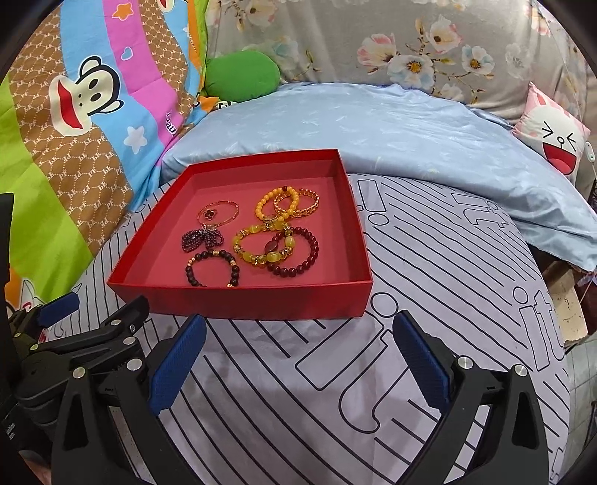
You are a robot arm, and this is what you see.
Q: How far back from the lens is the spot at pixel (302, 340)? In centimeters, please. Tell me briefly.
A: Roughly 17.5 centimeters.
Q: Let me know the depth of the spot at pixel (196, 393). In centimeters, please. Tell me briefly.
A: About 14.6 centimeters from the camera.
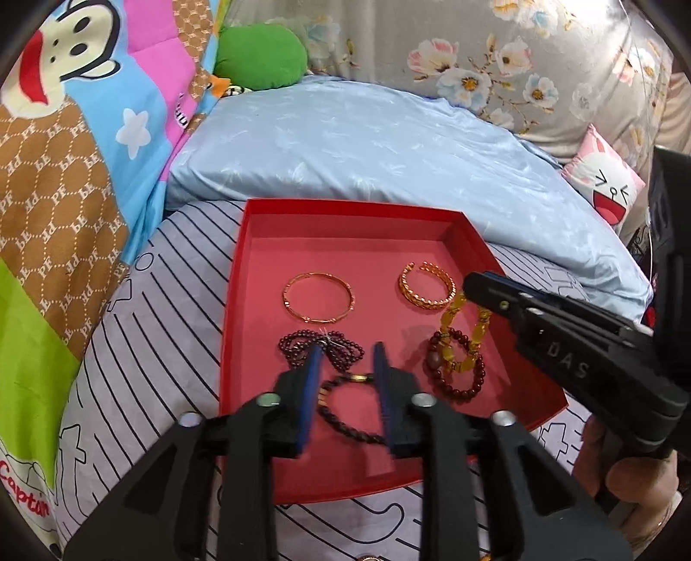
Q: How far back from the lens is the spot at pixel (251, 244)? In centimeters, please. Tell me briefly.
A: Roughly 25.9 centimeters.
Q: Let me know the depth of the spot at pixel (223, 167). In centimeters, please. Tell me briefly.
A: About 29.2 centimeters from the camera.
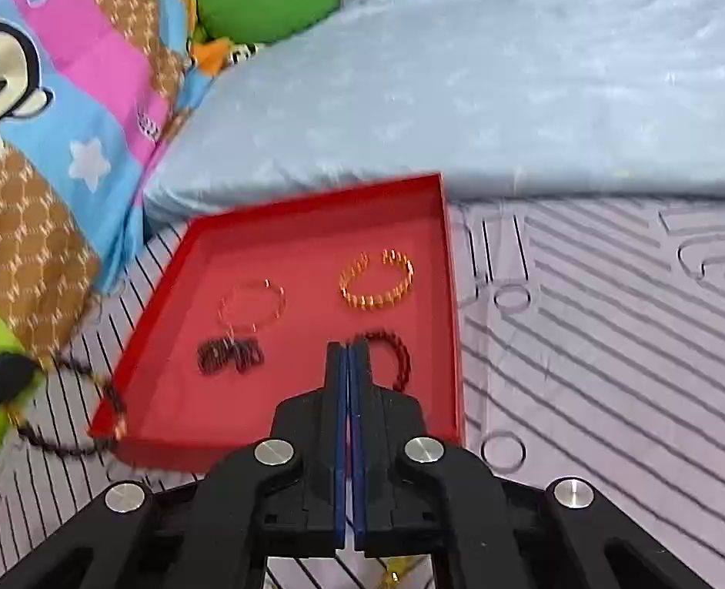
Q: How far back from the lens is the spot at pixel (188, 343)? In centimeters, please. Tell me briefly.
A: Roughly 38.7 centimeters.
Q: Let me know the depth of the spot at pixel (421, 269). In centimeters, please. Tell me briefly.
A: About 37.8 centimeters from the camera.
